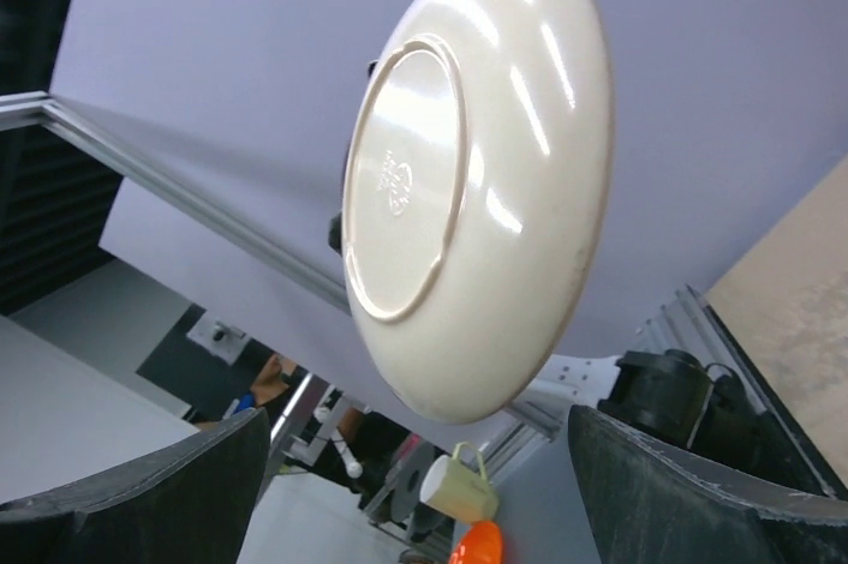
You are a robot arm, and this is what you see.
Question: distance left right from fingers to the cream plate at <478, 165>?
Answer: Something like 0.6 inches right.

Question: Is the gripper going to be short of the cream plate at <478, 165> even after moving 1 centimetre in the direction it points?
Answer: Yep

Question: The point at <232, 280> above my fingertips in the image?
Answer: Yep.

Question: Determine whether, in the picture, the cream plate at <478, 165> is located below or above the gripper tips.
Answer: In the picture, the cream plate at <478, 165> is above the gripper tips.

